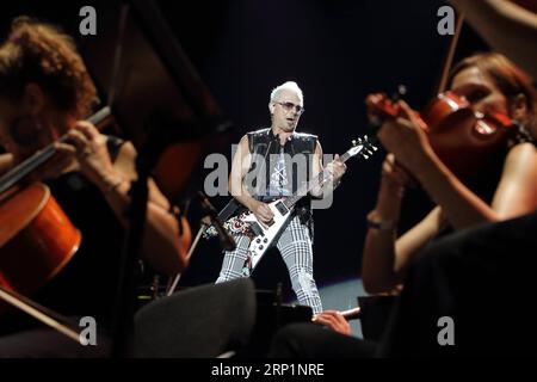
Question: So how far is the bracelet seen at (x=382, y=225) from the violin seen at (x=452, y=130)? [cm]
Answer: 32.2

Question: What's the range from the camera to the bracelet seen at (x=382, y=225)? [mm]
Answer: 2657

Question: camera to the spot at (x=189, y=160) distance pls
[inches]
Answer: 89.8

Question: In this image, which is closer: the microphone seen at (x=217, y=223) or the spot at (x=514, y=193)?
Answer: spot at (x=514, y=193)

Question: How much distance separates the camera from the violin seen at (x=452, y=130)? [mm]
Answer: 2494

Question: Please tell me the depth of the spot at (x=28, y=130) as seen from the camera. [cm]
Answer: 271.1

